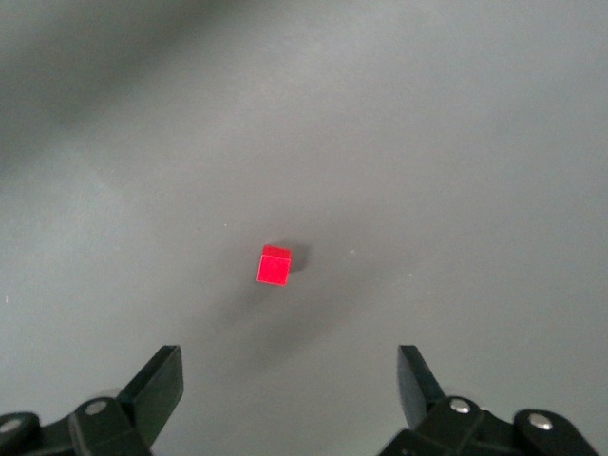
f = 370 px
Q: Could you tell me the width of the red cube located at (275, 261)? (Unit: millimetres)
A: 36mm
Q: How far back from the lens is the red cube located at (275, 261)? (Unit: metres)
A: 0.439m
